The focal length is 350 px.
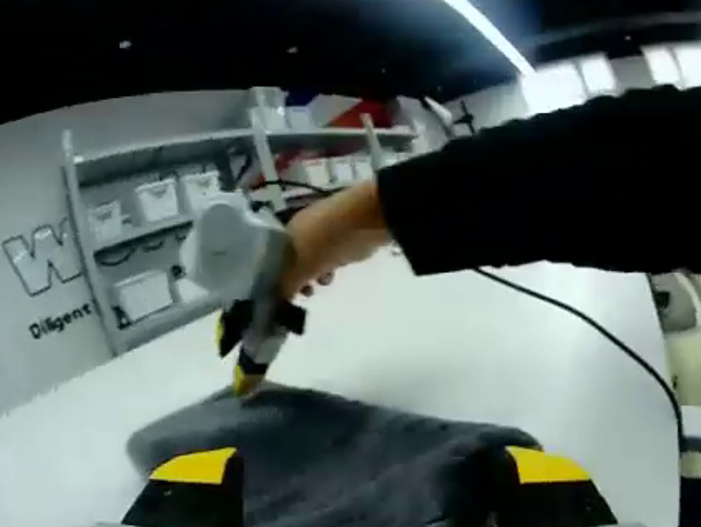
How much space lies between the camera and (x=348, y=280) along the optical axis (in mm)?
1018

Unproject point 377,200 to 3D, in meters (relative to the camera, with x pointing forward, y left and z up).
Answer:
(0.244, -0.019, 0.044)

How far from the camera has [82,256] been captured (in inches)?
81.84

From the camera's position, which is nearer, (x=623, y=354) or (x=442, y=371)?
(x=623, y=354)

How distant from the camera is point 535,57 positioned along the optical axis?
443.2cm

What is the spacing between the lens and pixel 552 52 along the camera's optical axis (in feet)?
13.726

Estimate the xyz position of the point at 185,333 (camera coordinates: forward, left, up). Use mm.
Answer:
(948, 491, -196)

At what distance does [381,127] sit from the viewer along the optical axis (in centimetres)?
492.0

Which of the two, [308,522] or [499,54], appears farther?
[499,54]

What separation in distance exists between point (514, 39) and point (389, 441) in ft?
17.294

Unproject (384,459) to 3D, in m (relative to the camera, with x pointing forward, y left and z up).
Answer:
(0.187, -0.020, -0.116)

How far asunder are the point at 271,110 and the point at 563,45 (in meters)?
4.589

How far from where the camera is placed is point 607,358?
0.256 meters

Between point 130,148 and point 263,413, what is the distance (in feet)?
7.585

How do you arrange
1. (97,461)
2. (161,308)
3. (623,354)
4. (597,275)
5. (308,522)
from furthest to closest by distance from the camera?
(161,308) > (597,275) > (97,461) > (623,354) > (308,522)

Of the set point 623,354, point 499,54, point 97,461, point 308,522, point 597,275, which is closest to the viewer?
point 308,522

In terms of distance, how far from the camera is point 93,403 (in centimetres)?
51.9

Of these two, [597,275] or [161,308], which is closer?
[597,275]

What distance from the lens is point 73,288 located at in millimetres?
1997

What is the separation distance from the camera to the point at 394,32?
325.9cm

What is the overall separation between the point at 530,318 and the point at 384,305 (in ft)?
1.002

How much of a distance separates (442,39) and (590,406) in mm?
4551

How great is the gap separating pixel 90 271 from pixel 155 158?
1.065 metres
